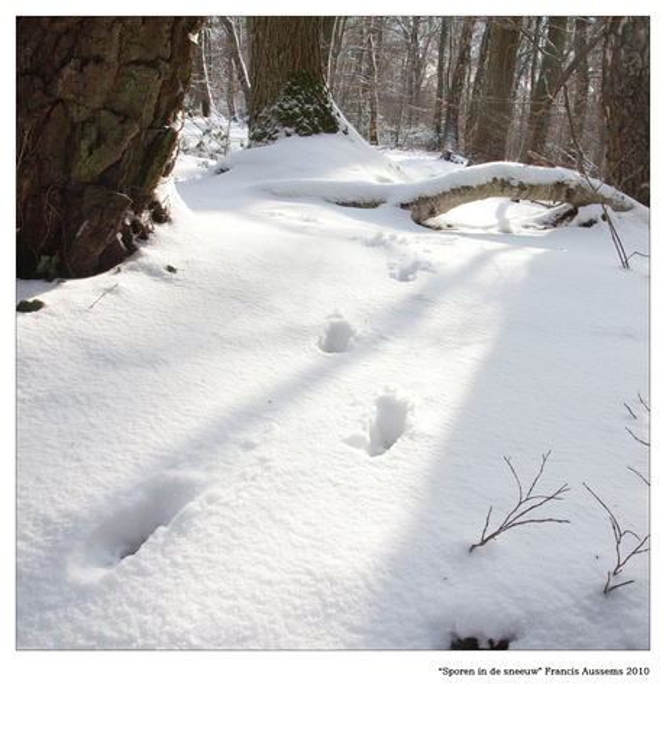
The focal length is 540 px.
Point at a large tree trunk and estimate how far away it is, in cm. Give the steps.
Location: (91, 132)
Edges: (57, 271), (123, 19)
Size in the image = √((123 - 57)² + (271 - 19)²) = 260 px
Physical size ≈ 74.5 cm
Distance = focal length · physical size / size in the image = 540 · 74.5 / 260 = 154.7 cm
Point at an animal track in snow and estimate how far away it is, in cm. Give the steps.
Location: (138, 523)
Edges: (89, 562), (190, 483)
Size in the image = √((190 - 89)² + (562 - 483)²) = 128 px
Physical size ≈ 25.8 cm
Distance = focal length · physical size / size in the image = 540 · 25.8 / 128 = 108.8 cm
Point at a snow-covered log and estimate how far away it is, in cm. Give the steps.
Location: (462, 190)
Edges: (262, 184), (647, 210)
Size in the image = √((647 - 262)² + (210 - 184)²) = 386 px
Physical size ≈ 222.5 cm
Distance = focal length · physical size / size in the image = 540 · 222.5 / 386 = 311.3 cm
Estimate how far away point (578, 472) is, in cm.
118.6
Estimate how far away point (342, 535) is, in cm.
104.0
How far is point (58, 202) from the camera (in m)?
1.57
